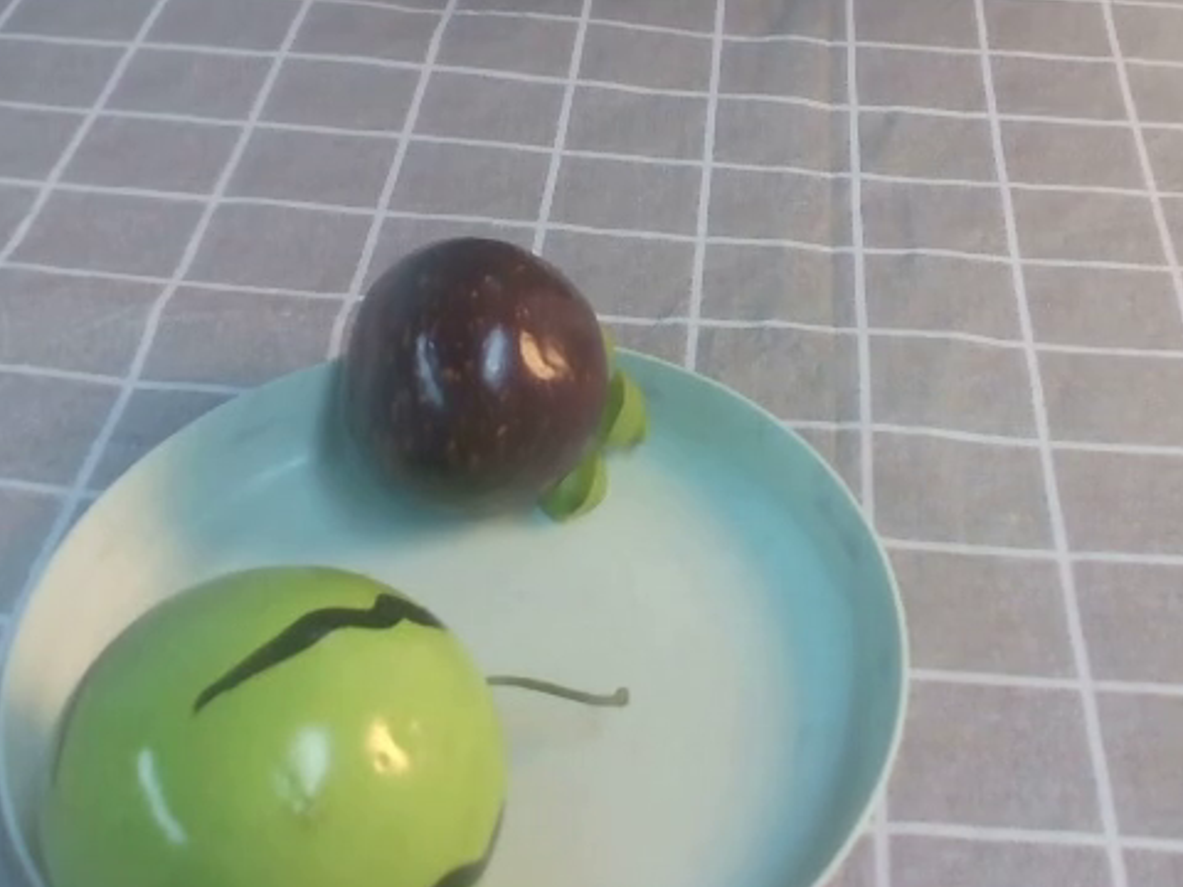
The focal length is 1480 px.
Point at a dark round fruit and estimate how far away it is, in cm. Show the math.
Location: (471, 373)
Endpoints: (455, 503), (496, 240)
Size in pixels = √((496 − 455)² + (503 − 240)²) = 266 px
Physical size ≈ 6.3 cm
Distance = focal length × physical size ÷ size in pixels = 1480 × 6.3 ÷ 266 = 35.1 cm
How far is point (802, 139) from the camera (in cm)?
51.1
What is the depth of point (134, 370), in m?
0.395
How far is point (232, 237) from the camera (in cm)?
44.1
